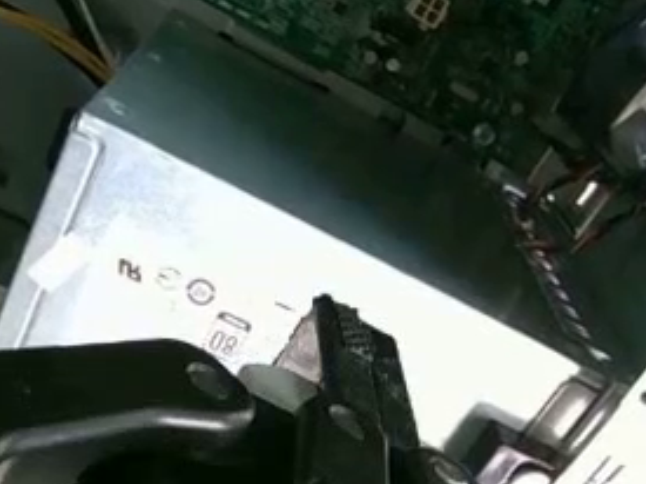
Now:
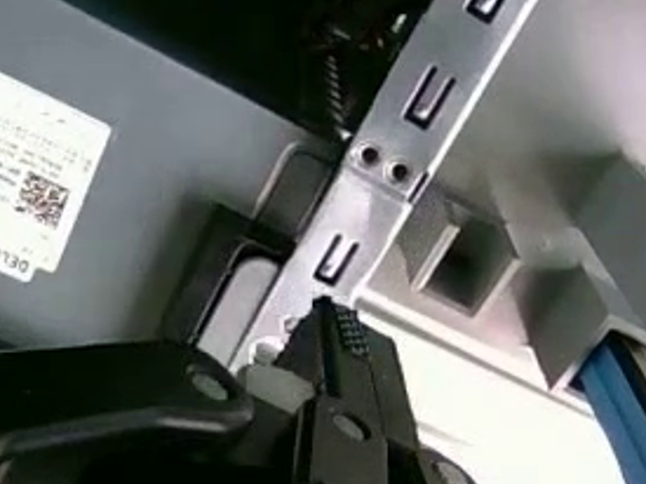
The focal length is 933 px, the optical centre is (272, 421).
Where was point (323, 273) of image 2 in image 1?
[589, 483]
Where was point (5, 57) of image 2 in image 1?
hidden
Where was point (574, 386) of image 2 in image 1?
out of view
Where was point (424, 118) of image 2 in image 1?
out of view
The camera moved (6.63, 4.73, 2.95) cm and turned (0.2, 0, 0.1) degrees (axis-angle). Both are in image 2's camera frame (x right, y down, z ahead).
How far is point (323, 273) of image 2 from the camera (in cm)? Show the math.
Match in image 1: (589, 483)
Lens distortion: small
With the camera's turn undone = (589, 483) rotated by (-0.2, 0, -0.1) degrees = (589, 486)
Shift in x = 589 - 323 = 266 px
Pixels from centre = 589 - 272 = 317 px
Depth = (focal length * move right - pixels from centre * move ahead) / shift = (933 * 6.63 - 317 * 2.95) / 266 = (6185.79 - 935.15) / 266 = 5250.64 / 266 = 19.7 cm
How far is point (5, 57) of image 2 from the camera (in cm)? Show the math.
Match in image 1: hidden, so can't triangulate
Estimated depth ~ 18.8 cm
